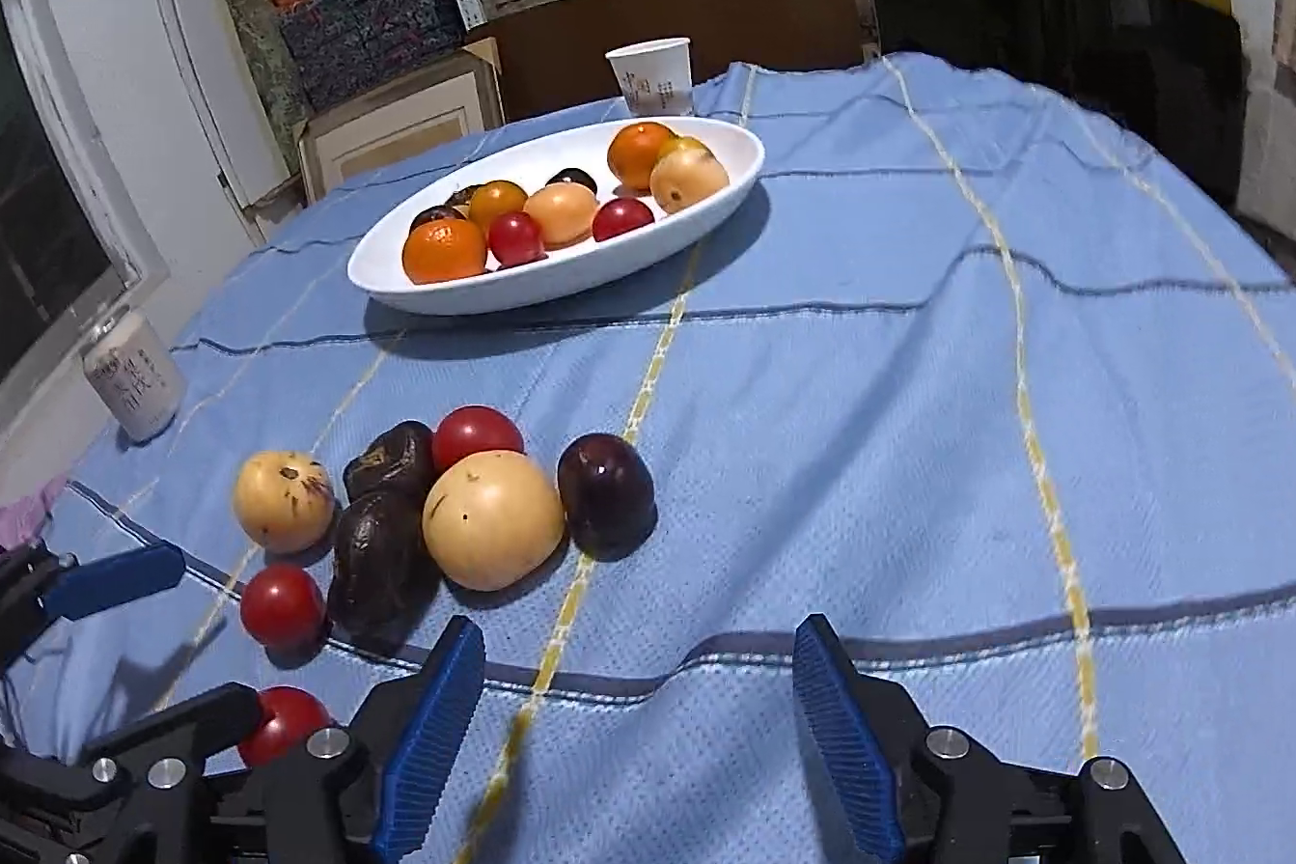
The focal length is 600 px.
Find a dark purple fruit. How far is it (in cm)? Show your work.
Position in the image: (602, 476)
Endpoints: (591, 433), (624, 555)
Apparent span = sqrt((624 - 591)^2 + (555 - 433)^2) = 126 px
Actual span: about 3.8 cm
Depth = focal length * actual span / apparent span = 600 * 3.8 / 126 = 18.1 cm
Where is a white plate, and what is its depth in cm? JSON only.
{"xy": [581, 267], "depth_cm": 24.1}
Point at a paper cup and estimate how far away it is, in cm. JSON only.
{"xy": [650, 71], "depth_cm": 40.8}
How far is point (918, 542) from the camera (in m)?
0.150
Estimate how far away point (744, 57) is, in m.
1.046
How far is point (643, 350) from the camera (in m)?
0.240
